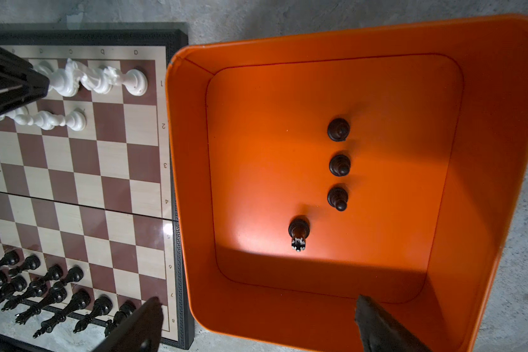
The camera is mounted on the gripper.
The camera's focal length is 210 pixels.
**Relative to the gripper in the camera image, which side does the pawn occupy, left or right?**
right

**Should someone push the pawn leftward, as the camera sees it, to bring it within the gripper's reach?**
yes

